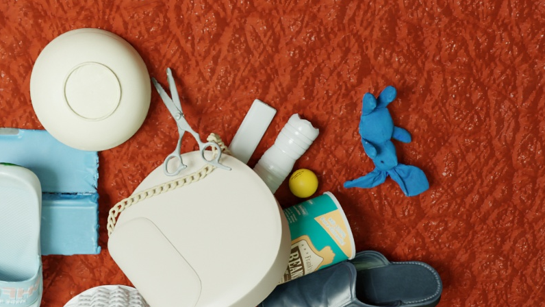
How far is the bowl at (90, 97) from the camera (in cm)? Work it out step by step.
Edge pixels: (90, 28), (90, 151)
Actual size: about 14.8 cm
Apparent size = 151 - 28 = 123 px
Focal length: about 630 px
Depth = focal length * actual size / apparent size = 630 * 14.8 / 123 = 75.8 cm
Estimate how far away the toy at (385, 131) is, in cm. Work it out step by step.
Edge pixels: (366, 93), (425, 190)
Actual size: about 15.5 cm
Apparent size = sqrt((425 - 366)^2 + (190 - 93)^2) = 114 px
Depth = focal length * actual size / apparent size = 630 * 15.5 / 114 = 85.7 cm
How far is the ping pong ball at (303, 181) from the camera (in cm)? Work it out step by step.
Edge pixels: (288, 183), (318, 183)
Actual size: about 4.2 cm
Apparent size = 318 - 288 = 30 px
Depth = focal length * actual size / apparent size = 630 * 4.2 / 30 = 88.2 cm
